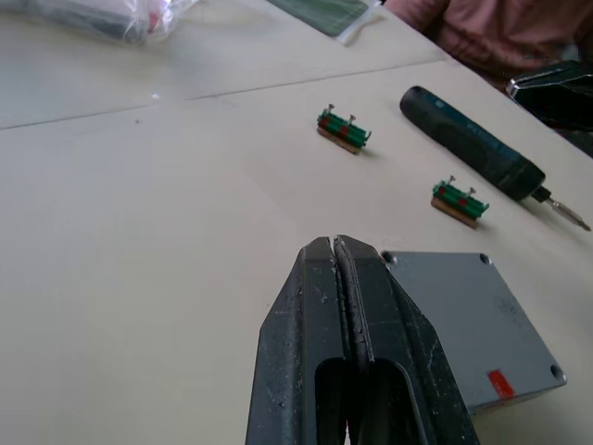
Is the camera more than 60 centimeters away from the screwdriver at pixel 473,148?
no
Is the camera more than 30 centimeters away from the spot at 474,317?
no
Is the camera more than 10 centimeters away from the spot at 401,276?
yes
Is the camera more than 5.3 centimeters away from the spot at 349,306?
yes
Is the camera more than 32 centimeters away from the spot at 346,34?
yes
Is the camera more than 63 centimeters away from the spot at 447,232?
no
